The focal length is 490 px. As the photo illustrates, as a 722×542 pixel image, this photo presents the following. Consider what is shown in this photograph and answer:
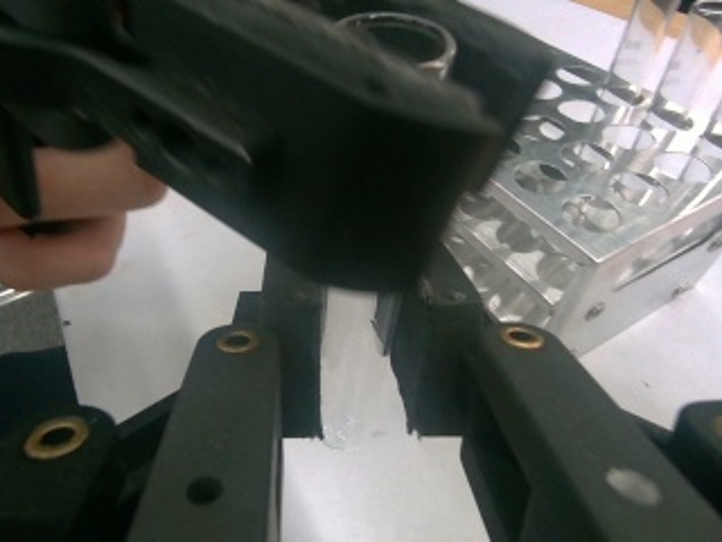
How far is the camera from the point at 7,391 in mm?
253

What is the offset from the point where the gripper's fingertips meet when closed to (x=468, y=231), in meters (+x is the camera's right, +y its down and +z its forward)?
(0.046, -0.023, 0.099)

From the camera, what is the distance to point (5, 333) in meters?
1.045

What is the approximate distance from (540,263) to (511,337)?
9.9 centimetres

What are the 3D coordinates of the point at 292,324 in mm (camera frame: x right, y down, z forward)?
(-13, 10, 90)

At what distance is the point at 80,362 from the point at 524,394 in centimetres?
21.2

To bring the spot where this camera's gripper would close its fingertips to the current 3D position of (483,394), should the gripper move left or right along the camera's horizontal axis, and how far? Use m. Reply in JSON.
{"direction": "right", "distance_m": 0.023}

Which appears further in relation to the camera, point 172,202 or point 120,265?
point 172,202

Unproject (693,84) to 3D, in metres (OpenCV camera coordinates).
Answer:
(0.126, -0.071, 0.198)

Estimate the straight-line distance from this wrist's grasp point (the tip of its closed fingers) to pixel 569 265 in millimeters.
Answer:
90

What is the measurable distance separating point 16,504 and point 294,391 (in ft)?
0.159

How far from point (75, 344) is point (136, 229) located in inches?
3.16

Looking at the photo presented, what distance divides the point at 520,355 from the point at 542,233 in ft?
0.325

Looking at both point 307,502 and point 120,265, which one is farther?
point 120,265

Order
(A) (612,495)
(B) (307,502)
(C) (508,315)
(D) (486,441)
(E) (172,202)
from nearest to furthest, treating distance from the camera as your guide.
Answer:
(A) (612,495) < (D) (486,441) < (B) (307,502) < (C) (508,315) < (E) (172,202)

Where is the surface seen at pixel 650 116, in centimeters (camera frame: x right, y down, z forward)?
(11.9, -6.4, 21.3)

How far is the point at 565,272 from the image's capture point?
0.560 ft

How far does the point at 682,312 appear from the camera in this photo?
238 millimetres

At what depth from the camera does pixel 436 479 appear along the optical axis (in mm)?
185

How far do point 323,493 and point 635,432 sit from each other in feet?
0.453

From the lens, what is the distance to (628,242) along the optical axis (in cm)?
16.5

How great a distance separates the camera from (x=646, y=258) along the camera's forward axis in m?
0.182

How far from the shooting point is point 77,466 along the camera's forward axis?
60 millimetres

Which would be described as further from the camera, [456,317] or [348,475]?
[348,475]

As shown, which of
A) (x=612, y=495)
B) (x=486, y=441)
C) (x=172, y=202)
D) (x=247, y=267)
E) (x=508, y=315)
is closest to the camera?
(x=612, y=495)

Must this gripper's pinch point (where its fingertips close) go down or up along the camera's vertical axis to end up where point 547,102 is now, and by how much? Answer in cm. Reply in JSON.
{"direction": "up", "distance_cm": 8.0}

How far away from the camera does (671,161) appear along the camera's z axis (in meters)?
0.193
